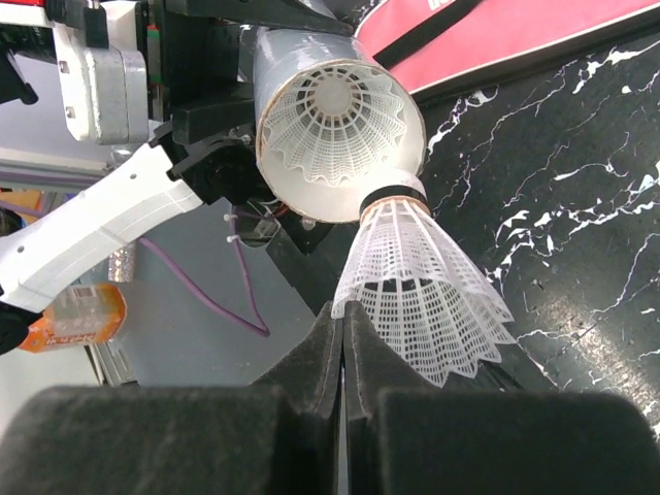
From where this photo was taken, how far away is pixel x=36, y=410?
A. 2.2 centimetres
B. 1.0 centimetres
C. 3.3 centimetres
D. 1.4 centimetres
C
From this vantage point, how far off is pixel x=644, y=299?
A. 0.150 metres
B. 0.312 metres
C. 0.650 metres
B
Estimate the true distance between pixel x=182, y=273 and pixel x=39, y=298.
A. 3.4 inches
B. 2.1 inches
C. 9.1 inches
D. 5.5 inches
C
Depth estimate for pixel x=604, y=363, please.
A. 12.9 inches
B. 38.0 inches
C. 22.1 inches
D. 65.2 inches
A
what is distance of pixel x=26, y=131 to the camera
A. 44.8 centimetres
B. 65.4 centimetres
B
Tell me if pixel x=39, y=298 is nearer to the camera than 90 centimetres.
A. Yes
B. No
A
